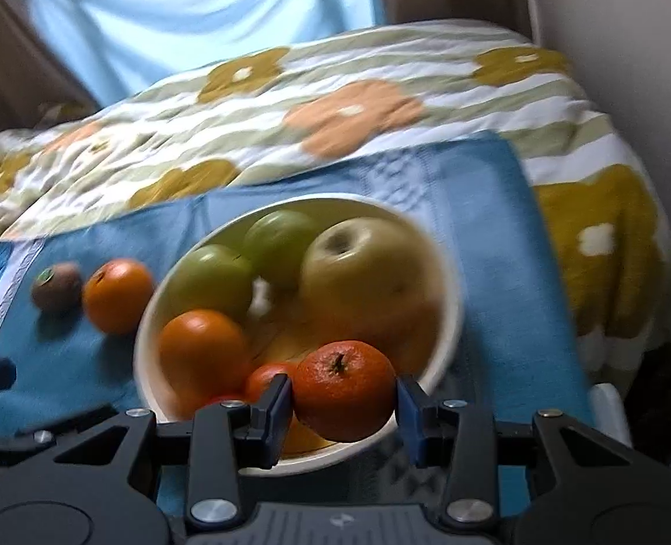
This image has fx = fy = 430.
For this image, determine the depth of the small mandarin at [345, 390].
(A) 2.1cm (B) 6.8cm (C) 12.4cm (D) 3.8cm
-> (C) 12.4cm
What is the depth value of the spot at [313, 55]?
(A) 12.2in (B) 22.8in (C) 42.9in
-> (C) 42.9in
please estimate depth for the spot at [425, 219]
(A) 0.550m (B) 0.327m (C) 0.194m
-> (B) 0.327m
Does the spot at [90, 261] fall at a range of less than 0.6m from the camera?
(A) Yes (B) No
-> (A) Yes
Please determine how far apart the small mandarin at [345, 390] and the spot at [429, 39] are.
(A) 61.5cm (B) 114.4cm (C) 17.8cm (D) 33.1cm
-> (B) 114.4cm
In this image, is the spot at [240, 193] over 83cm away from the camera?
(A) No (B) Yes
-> (A) No
